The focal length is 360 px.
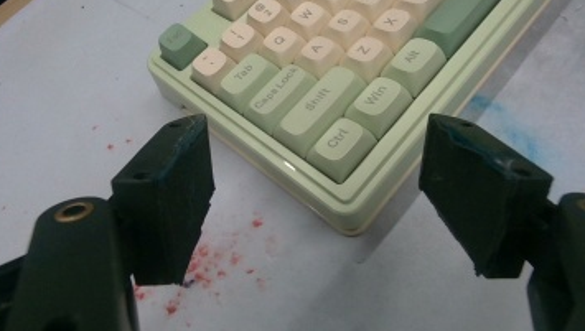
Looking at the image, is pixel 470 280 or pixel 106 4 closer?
pixel 470 280

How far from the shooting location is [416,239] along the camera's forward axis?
0.14 metres

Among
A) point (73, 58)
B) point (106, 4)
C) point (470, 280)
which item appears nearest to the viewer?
point (470, 280)

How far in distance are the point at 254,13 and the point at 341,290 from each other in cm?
13.2

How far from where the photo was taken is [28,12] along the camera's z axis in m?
0.33

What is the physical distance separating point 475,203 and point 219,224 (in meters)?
0.11

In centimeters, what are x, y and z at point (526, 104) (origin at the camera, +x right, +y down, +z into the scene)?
(9.9, -2.6, 14.9)

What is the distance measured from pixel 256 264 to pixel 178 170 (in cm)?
7.6

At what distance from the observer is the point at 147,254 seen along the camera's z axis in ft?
0.26

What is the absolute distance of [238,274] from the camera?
15.0 cm

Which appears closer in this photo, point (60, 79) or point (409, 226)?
point (409, 226)

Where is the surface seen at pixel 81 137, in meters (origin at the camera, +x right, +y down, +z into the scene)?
(-0.130, -0.017, 0.221)

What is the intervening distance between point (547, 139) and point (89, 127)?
24.2 centimetres

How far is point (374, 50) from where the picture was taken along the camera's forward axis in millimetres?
147

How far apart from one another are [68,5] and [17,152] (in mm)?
152

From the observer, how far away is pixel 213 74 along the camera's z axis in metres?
0.16

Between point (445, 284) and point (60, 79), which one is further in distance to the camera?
point (60, 79)

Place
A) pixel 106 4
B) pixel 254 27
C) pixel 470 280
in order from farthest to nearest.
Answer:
1. pixel 106 4
2. pixel 254 27
3. pixel 470 280

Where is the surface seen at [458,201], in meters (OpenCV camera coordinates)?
(0.043, 0.009, 0.091)

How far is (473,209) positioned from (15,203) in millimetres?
239

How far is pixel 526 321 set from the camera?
11.4 centimetres

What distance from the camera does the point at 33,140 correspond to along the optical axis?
233 millimetres

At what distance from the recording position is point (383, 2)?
0.527 feet
